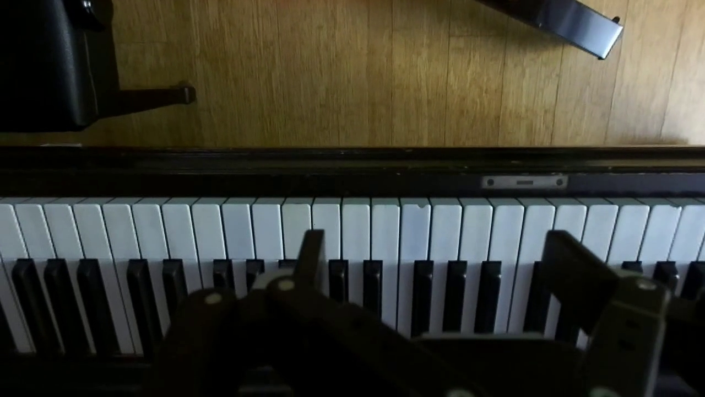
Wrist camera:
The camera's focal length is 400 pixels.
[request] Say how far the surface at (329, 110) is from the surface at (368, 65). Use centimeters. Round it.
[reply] 14cm
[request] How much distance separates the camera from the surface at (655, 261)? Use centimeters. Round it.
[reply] 32cm
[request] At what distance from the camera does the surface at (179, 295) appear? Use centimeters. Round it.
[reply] 33cm
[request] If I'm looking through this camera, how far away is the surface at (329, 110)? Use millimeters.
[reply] 1023mm
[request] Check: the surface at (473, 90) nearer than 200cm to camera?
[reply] Yep
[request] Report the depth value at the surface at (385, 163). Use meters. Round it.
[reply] 0.34m
